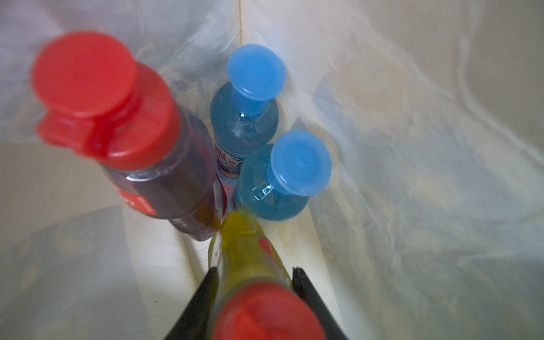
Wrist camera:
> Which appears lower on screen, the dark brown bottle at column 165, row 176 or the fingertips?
The fingertips
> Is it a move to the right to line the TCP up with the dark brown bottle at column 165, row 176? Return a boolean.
False
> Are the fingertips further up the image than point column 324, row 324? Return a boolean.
True
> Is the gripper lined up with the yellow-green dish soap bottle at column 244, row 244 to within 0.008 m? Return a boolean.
False
